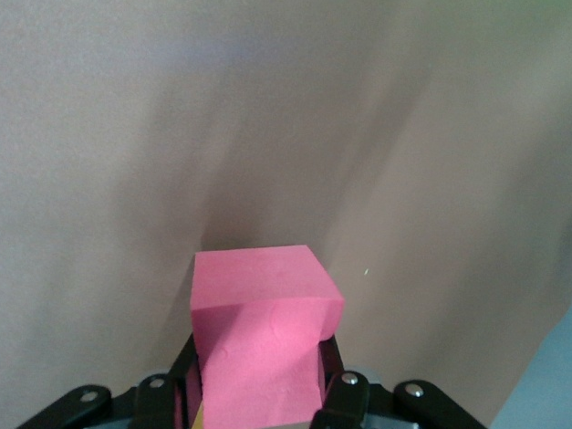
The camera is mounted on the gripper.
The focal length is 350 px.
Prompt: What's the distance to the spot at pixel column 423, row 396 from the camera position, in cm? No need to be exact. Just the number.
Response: 10

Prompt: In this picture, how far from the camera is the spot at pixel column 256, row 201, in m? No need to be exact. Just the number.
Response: 0.19

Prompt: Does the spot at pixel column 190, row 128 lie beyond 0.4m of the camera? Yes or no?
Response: no

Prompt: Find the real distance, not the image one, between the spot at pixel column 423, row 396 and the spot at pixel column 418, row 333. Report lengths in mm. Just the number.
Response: 218

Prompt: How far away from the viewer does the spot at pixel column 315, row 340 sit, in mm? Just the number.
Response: 134

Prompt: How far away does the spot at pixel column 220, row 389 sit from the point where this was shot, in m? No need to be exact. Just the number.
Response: 0.13

